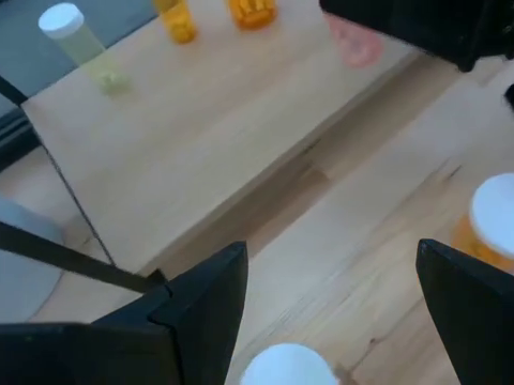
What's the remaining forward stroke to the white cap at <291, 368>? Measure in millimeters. I'd say 22 mm.
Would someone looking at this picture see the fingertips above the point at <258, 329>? Yes.
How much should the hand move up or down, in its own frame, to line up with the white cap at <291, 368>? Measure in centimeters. You'd move 7.0 cm down.
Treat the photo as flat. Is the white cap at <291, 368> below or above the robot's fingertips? In the photo, the white cap at <291, 368> is below the robot's fingertips.
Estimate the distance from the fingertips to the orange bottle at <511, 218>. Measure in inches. About 4.5 in from the orange bottle at <511, 218>.
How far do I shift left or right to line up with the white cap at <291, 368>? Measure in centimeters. About 1.4 cm to the left.
